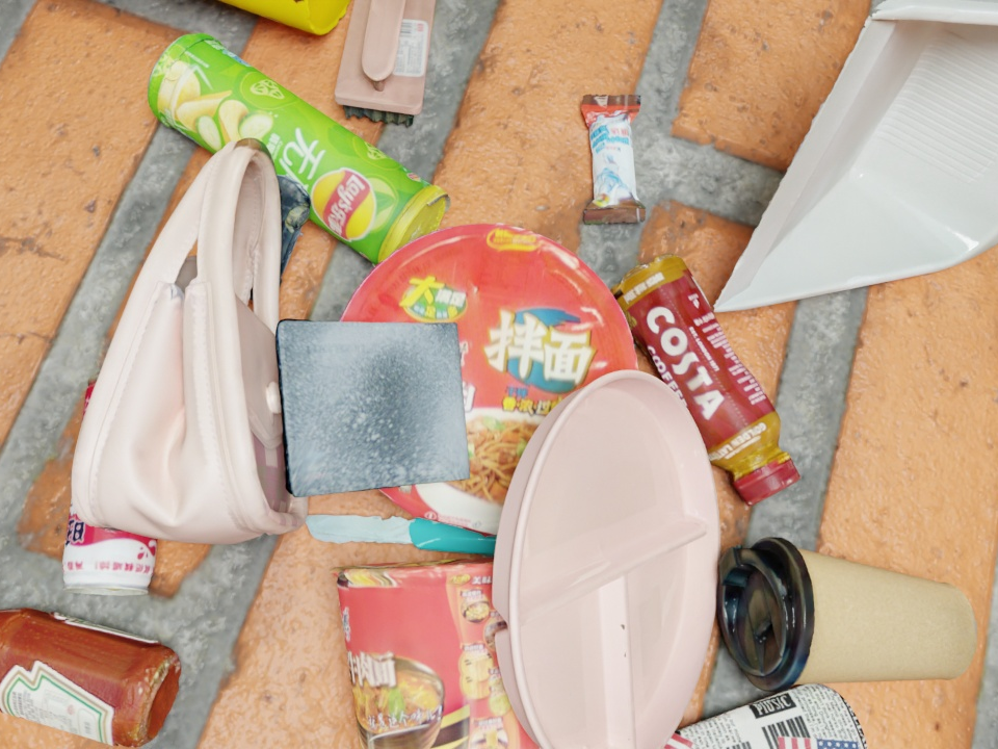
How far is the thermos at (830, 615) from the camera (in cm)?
59.4
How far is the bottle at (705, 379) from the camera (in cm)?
64.7
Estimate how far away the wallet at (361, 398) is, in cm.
54.5
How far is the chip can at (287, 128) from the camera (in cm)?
66.8
